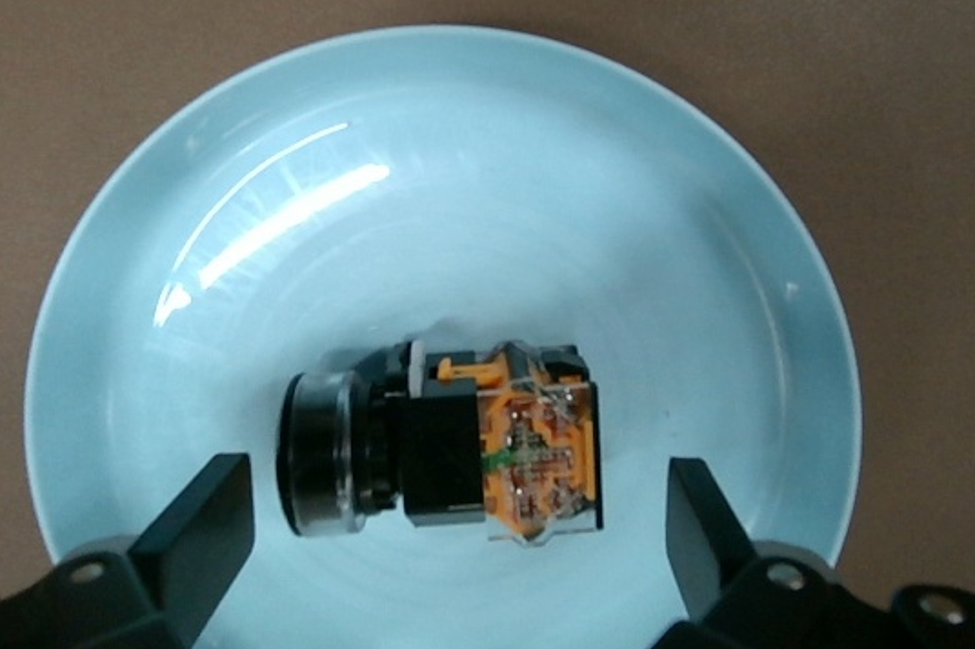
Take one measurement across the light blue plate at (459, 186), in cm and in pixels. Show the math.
Physical size ~ 17.6 cm
Edge pixels: (35, 342), (850, 342)
Size in pixels = 850 - 35 = 815 px
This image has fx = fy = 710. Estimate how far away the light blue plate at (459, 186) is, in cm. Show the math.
Distance from the camera = focal length * physical size / size in pixels = 710 * 17.6 / 815 = 15.3 cm
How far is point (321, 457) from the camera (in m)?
0.142
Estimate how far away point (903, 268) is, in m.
0.171
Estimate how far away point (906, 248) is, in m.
0.170
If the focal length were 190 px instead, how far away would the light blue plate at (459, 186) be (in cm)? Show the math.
Distance from the camera = focal length * physical size / size in pixels = 190 * 17.6 / 815 = 4.1 cm
